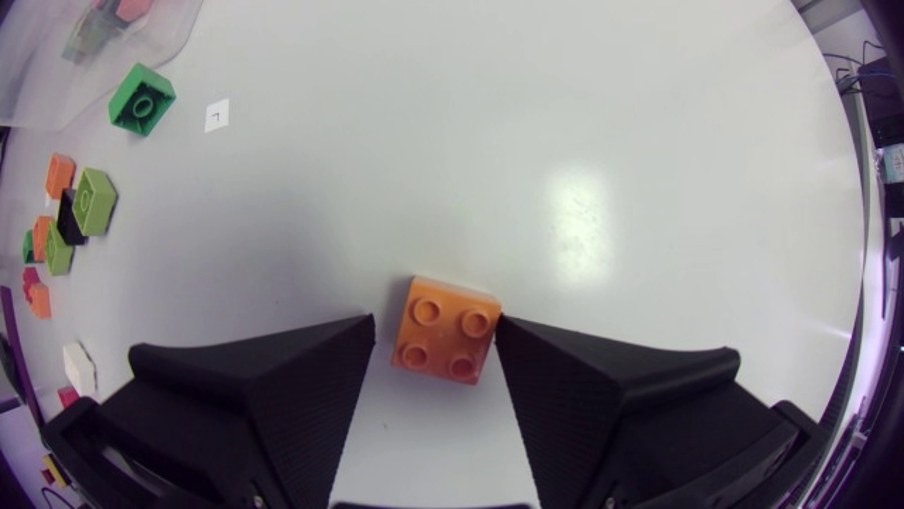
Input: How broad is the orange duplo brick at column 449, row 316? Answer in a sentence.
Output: The width across the orange duplo brick at column 449, row 316 works out to 3.2cm.
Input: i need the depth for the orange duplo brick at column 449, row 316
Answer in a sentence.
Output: The estimated depth of the orange duplo brick at column 449, row 316 from the camera is 10.5cm.
